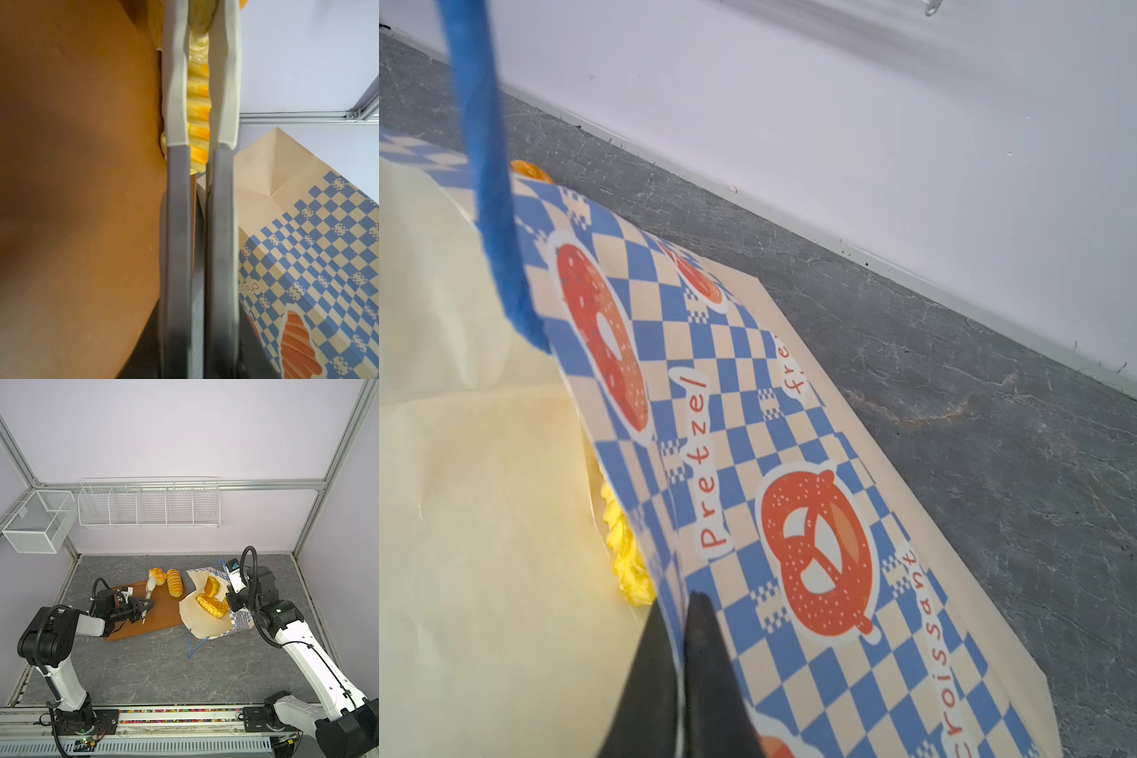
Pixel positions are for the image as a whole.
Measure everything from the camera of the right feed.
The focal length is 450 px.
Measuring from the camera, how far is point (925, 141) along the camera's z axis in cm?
45.6

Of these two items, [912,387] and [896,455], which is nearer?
[896,455]

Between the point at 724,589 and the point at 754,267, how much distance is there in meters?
0.396

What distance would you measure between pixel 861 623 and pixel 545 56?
0.651 m

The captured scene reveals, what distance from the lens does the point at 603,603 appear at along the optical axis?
0.318 meters

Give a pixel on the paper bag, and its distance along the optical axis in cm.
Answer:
(729,409), 17.7 cm

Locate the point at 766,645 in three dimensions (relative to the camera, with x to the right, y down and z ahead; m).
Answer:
(0.001, 0.074, 0.139)

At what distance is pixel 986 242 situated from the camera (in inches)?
20.00

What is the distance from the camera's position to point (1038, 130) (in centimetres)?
42.2

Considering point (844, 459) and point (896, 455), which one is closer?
point (844, 459)

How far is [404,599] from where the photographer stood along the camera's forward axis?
0.284 m

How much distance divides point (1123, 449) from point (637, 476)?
21.38 inches

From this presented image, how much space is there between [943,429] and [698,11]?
0.447 meters

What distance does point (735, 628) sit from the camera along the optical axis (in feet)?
0.440

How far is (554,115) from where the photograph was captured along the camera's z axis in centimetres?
53.8

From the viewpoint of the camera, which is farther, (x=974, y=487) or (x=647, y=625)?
(x=974, y=487)

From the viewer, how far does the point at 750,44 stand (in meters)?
0.442

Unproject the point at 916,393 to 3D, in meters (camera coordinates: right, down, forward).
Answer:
(0.146, 0.012, 0.468)
